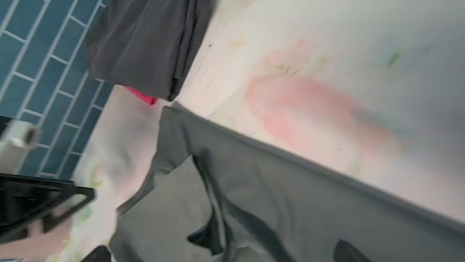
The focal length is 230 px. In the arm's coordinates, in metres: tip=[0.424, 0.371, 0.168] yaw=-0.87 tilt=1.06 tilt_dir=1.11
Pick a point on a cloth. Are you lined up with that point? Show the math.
Cloth: pixel (144, 38)
Going straight down, the gripper lands at: (314, 249)
Gap right in the image ≈ -0.214 m
Gap up in the image ≈ 0.308 m
Image right, in the arm's axes = (cos(yaw), sin(yaw)) = (cos(-0.87), sin(-0.87)) = (0.645, -0.764)
Image up, in the arm's axes = (-sin(yaw), cos(yaw)) = (0.764, 0.645)
Move = gap right × image right + gap up × image up = -0.214 × (0.645, -0.764) + 0.308 × (0.764, 0.645) = (0.097, 0.362) m
New position = tip + move = (0.424, 0.371) + (0.097, 0.362) = (0.521, 0.733) m
Distance to move = √(0.097² + 0.362²) = 0.375 m
Lined up (within 0.02 m)? 0.375 ≥ 0.02, so no
